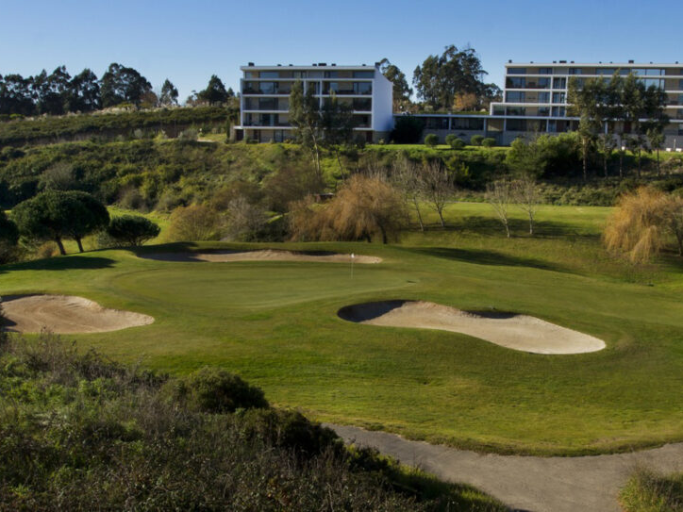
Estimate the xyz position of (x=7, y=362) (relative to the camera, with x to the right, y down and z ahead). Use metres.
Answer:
(-7.04, 2.25, 14.19)

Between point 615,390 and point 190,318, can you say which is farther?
point 190,318

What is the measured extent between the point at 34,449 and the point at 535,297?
2465 centimetres

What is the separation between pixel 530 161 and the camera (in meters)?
78.1

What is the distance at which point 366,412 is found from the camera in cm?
1592

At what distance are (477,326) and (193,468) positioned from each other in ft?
60.0

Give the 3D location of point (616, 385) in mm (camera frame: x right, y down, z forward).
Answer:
(7981, 3754, 18290)

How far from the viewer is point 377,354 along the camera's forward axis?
67.6 ft

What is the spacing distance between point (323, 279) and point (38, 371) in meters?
20.2

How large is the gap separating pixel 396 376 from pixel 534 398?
397cm

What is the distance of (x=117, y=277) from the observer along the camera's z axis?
32359 millimetres

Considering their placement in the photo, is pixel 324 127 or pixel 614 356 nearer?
pixel 614 356

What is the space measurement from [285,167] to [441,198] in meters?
19.2

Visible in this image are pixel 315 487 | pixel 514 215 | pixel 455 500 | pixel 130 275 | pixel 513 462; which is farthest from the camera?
pixel 514 215

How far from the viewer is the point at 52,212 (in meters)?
44.3

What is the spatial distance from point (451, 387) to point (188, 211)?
45544 millimetres

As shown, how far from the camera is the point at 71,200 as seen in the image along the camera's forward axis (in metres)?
45.3

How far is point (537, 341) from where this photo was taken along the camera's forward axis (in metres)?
23.4

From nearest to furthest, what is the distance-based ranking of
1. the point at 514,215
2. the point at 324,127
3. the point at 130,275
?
1. the point at 130,275
2. the point at 514,215
3. the point at 324,127

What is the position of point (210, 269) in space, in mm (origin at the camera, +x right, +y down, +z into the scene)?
(-6865, 697, 34744)

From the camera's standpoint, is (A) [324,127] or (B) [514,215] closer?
(B) [514,215]

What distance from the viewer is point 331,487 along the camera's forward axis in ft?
26.8

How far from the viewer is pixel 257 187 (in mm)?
67002
